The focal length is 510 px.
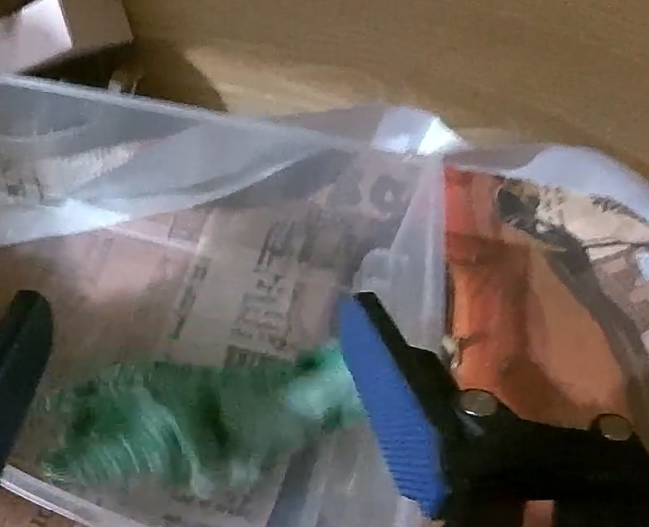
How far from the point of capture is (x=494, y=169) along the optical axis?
12.23 inches

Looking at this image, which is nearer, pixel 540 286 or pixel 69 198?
pixel 69 198

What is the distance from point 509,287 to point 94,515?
9.34 inches

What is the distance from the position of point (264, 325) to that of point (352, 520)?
96 millimetres

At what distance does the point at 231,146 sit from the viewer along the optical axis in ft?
0.679

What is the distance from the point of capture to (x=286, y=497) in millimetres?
180

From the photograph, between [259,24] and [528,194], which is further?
[528,194]

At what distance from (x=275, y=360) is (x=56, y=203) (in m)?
0.144

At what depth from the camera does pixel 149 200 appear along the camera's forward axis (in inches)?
9.80

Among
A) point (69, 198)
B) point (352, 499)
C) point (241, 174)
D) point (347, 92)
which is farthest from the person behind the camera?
point (347, 92)

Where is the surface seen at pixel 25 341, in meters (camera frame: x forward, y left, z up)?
(0.085, 0.056, -0.017)

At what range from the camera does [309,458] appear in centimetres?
19.1

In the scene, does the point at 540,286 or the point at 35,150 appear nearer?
the point at 35,150

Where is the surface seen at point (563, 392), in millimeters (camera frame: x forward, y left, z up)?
(229, -122, -67)

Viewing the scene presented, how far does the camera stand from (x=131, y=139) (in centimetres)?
21.5

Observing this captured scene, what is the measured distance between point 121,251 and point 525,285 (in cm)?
22.2

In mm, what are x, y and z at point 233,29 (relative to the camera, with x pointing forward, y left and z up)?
(276, 50, 139)

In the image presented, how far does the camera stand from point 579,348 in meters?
0.249

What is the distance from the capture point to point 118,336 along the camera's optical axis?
0.682 feet

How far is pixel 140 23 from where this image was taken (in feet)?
0.919

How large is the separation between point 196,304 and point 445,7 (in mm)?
201

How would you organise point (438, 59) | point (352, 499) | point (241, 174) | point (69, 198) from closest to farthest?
point (352, 499) < point (241, 174) < point (69, 198) < point (438, 59)

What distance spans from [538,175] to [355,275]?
0.492 feet
